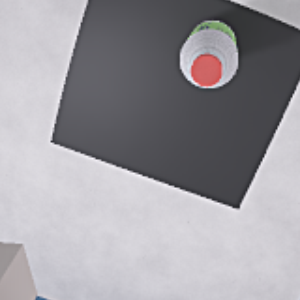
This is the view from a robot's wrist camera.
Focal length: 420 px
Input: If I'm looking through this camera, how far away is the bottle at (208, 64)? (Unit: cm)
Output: around 38 cm
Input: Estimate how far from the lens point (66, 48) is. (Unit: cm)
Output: around 61 cm
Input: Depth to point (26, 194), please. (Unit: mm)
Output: around 720 mm
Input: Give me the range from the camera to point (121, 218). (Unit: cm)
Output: around 71 cm
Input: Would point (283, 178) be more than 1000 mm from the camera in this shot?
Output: no
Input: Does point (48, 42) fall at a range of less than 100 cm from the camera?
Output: yes
